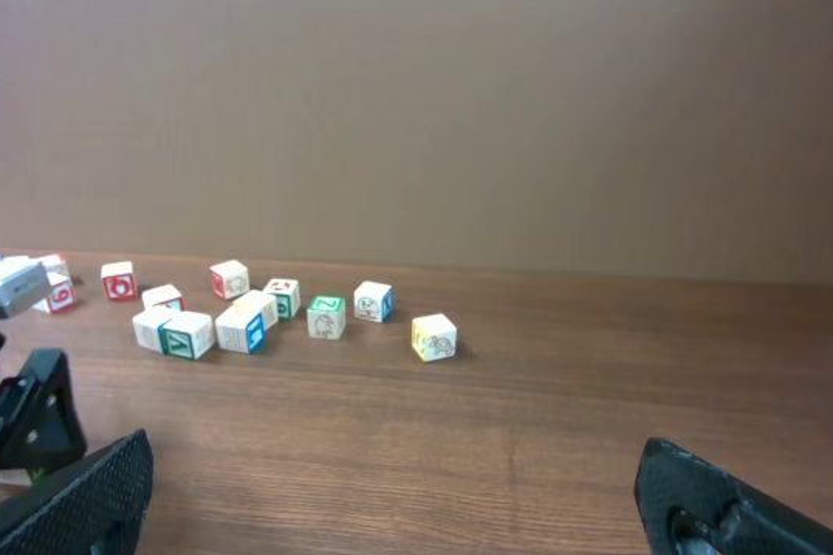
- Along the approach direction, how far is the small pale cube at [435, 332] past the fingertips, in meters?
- Roughly 0.311m ahead of the tips.
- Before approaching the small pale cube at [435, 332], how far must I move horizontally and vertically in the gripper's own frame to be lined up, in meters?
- Aligning the claw with the small pale cube at [435, 332] in the end effector's frame takes 0.034m to the right and 0.156m down.
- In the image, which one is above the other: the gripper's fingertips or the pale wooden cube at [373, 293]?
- The pale wooden cube at [373, 293] appears above the gripper's fingertips in the image.
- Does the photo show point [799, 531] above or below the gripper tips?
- Point [799, 531] appears below the gripper tips in the photo.
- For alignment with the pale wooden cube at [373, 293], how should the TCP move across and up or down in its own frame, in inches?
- It's 0.9in to the left and 6.0in down in the gripper's frame.
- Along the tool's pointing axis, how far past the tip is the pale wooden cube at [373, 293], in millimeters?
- 380mm from the fingertips.
